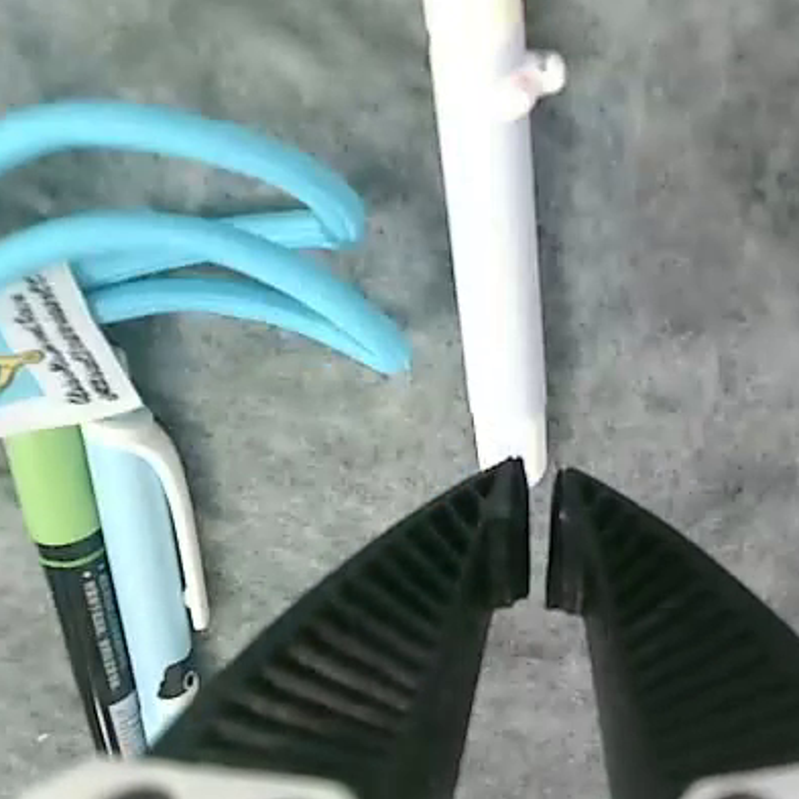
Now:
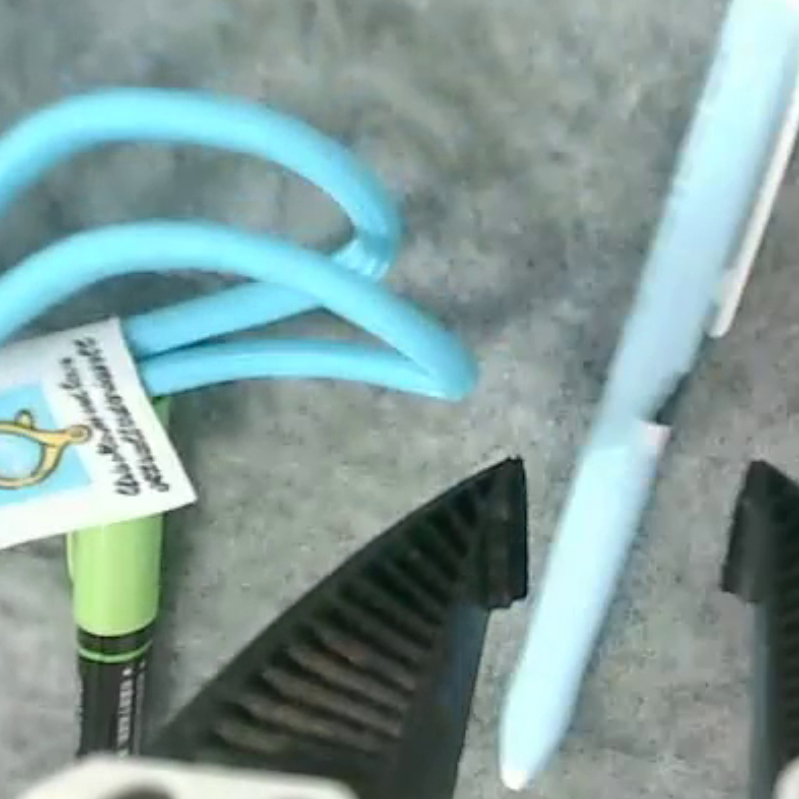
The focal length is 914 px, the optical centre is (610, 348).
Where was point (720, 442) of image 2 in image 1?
[610, 359]
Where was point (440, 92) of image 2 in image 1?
[295, 31]
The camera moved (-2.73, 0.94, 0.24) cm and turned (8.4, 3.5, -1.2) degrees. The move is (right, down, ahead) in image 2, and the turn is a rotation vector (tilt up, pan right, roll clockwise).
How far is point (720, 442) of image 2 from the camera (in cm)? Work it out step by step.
In image 1: (610, 359)
Lens distortion: small
Corrected for the turn = (610, 359) rotated by (-8.4, -3.5, 1.2) degrees = (552, 494)
Shift in x = 552 - 720 = -168 px
Pixels from centre = 552 - 610 = -58 px
Depth = (focal length * move right - pixels from centre * move ahead) / shift = (914 * (-2.73) - (-58) * 0.24) / (-168) = (-2495.22 - (-13.92)) / (-168) = -2481.3 / (-168) = 14.8 cm
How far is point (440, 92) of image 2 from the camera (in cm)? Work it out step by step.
In image 1: (295, 31)
Lens distortion: small
Corrected for the turn = (295, 31) rotated by (-8.4, -3.5, 1.2) degrees = (250, 163)
Shift in x = 250 - 440 = -190 px
Pixels from centre = 250 - 610 = -360 px
Depth = (focal length * move right - pixels from centre * move ahead) / shift = (914 * (-2.73) - (-360) * 0.24) / (-190) = (-2495.22 - (-86.4)) / (-190) = -2408.82 / (-190) = 12.7 cm
